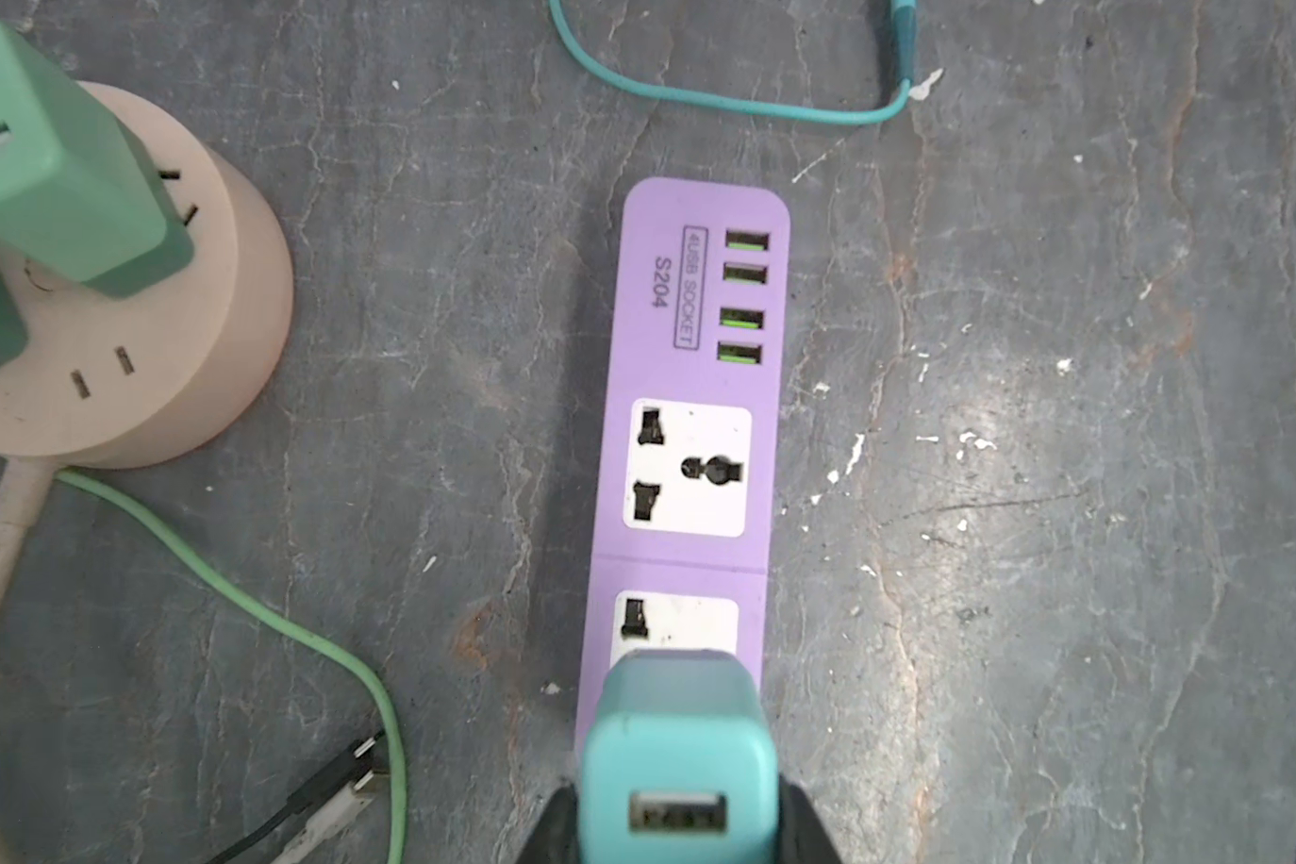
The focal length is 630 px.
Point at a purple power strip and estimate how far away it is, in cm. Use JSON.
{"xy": [696, 369], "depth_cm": 17.8}
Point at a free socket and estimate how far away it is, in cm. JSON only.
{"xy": [687, 465], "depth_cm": 17.5}
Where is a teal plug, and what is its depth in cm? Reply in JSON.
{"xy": [677, 751], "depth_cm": 8.0}
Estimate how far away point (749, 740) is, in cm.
8.1
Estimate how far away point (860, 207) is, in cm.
21.8
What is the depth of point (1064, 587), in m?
0.208
